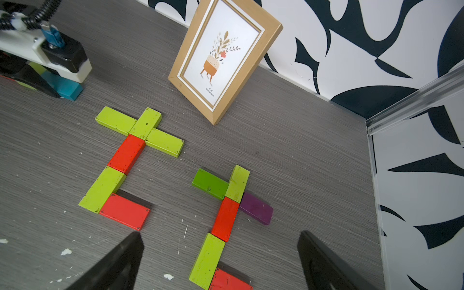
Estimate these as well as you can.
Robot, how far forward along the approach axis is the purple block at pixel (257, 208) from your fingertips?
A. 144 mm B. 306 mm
A
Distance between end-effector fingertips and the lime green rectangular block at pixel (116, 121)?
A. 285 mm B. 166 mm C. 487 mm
A
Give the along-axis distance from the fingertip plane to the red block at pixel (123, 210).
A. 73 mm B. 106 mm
B
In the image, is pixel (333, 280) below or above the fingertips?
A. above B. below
B
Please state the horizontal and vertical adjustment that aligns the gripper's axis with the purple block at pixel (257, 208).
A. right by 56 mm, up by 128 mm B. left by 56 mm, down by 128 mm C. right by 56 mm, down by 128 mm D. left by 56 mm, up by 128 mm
C
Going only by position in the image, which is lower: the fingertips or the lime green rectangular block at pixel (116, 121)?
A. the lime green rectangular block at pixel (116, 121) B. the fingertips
B
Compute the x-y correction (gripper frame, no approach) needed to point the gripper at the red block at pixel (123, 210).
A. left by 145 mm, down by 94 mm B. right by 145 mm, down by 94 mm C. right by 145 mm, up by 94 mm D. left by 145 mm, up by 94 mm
A
